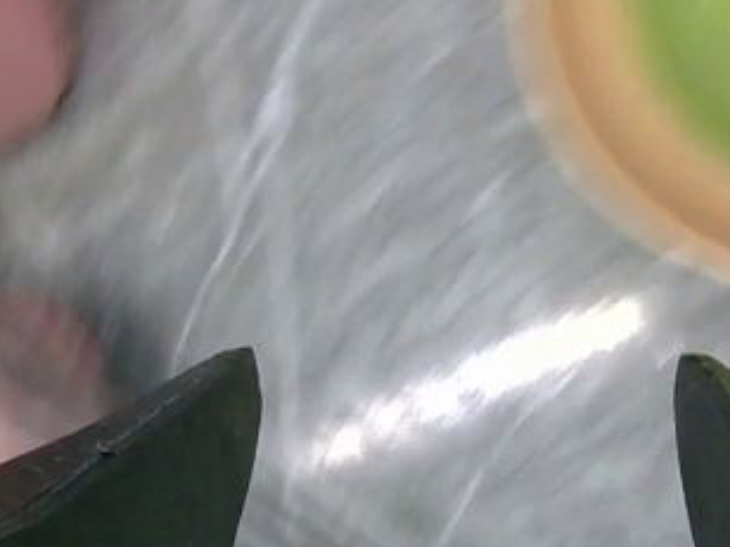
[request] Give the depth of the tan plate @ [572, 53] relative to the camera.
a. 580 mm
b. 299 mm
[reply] b.
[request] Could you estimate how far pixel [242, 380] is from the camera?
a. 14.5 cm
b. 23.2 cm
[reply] a.
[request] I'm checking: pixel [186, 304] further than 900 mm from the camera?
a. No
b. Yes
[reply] a.
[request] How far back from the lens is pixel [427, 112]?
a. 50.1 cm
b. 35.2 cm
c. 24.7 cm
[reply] b.
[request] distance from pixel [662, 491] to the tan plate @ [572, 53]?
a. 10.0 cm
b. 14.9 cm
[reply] b.
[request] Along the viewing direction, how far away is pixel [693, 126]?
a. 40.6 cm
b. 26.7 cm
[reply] b.
